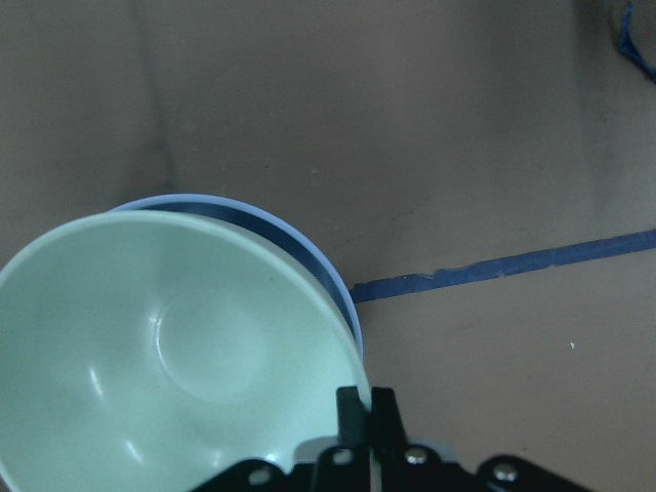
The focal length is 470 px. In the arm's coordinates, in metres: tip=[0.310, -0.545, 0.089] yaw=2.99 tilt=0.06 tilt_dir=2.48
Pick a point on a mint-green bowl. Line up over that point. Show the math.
Mint-green bowl: at (174, 351)
Going straight down, the gripper lands at: (344, 336)
Gap right in the picture ≈ -0.076 m
Gap up in the picture ≈ 0.011 m, after correcting for the viewing angle (in raw pixels, the point is below the landing spot)
Picture right, in the arm's axes = (cos(yaw), sin(yaw)) = (cos(2.99), sin(2.99)) = (-0.989, 0.151)
Picture up, in the arm's axes = (-sin(yaw), cos(yaw)) = (-0.151, -0.989)
Move = gap right · picture right + gap up · picture up = -0.076 · (-0.989, 0.151) + 0.011 · (-0.151, -0.989) = (0.074, -0.022) m
New position = tip + move = (0.310, -0.545) + (0.074, -0.022) = (0.384, -0.567) m
Distance to move = √(0.074² + (-0.022)²) = 0.077 m
Already lined up (within 0.02 m)? 0.077 ≥ 0.02, so no
